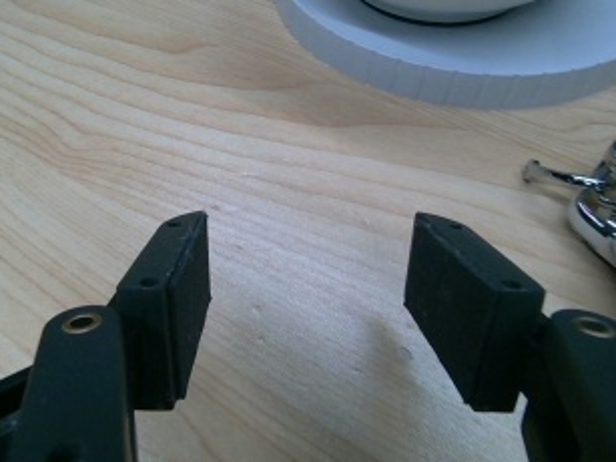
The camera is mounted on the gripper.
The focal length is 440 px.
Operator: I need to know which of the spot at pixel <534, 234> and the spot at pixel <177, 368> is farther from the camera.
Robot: The spot at pixel <534, 234>
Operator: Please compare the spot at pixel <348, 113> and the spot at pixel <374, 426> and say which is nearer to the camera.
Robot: The spot at pixel <374, 426>
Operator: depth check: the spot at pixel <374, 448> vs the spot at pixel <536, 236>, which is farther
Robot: The spot at pixel <536, 236>
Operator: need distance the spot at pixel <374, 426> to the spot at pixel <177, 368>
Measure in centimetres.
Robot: About 5.8 centimetres
